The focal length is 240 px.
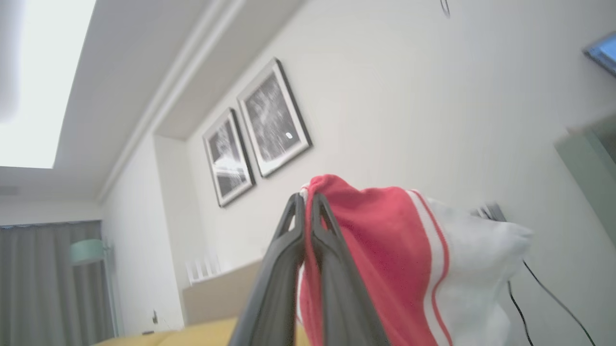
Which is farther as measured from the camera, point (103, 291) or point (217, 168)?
point (103, 291)

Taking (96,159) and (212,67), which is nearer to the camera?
(212,67)

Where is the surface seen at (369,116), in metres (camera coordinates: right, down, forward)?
(0.303, -0.329, 1.156)

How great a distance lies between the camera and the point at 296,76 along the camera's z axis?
144.7cm

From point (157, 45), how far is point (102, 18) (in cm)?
31.3

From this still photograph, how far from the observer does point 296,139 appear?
136.2cm

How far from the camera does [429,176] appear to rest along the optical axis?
98.4cm

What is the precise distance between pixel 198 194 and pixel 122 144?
3.365 feet

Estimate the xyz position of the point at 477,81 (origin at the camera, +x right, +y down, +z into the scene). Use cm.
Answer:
(66.3, -40.0, 89.8)

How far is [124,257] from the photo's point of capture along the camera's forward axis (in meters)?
2.349

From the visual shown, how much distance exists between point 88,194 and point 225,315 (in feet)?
9.217

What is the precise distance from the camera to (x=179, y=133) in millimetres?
2034

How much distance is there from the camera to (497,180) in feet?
2.775

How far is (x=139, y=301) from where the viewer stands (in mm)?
2054

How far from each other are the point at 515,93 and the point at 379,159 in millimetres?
552

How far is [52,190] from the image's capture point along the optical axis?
8.094 feet

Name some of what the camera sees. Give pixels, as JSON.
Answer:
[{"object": "garment", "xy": [385, 250]}]

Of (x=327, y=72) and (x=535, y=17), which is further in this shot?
(x=327, y=72)
